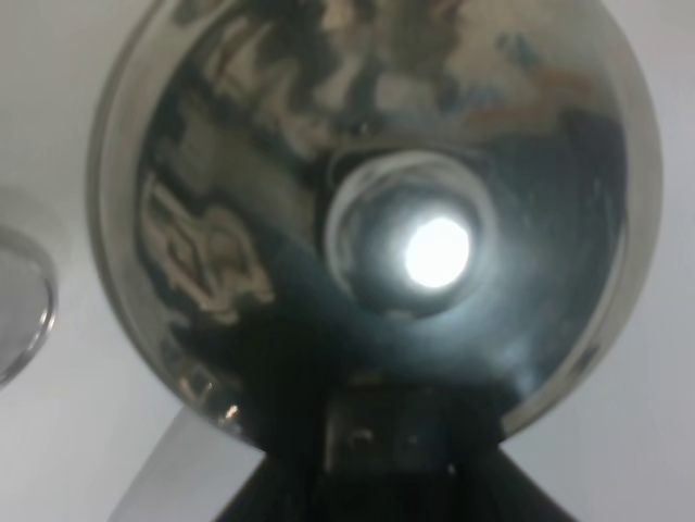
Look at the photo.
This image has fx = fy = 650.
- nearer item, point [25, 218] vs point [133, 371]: point [25, 218]
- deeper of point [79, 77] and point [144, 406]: point [144, 406]
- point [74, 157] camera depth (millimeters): 218
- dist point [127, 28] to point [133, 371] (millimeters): 201
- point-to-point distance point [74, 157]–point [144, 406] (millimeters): 204
